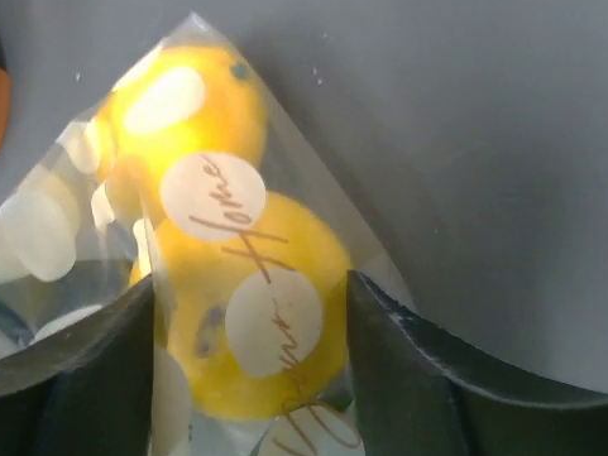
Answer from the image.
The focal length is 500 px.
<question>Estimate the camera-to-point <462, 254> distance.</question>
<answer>176 mm</answer>
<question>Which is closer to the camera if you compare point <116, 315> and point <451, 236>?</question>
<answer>Point <116, 315></answer>
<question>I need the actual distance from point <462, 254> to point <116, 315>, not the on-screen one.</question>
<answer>120 mm</answer>
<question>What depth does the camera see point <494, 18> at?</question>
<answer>168 mm</answer>
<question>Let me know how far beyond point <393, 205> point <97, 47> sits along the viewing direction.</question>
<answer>102 mm</answer>
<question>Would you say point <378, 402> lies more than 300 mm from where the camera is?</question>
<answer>No</answer>
